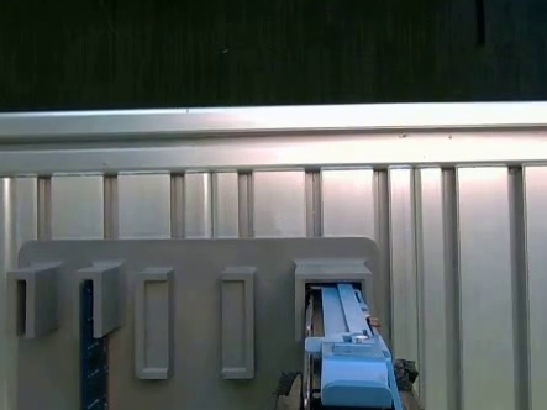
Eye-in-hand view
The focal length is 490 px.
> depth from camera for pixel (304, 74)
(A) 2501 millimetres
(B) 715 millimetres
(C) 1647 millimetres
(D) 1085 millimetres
(D) 1085 millimetres
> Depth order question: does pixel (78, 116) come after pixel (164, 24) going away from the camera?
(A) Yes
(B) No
(B) No
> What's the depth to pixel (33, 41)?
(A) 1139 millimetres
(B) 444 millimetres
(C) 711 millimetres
(A) 1139 millimetres
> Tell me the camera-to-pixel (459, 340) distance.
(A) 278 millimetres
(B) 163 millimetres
(A) 278 millimetres
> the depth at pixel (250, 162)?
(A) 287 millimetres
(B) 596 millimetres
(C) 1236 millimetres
(A) 287 millimetres
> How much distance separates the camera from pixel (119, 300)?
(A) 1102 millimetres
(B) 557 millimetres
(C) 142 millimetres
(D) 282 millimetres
(D) 282 millimetres
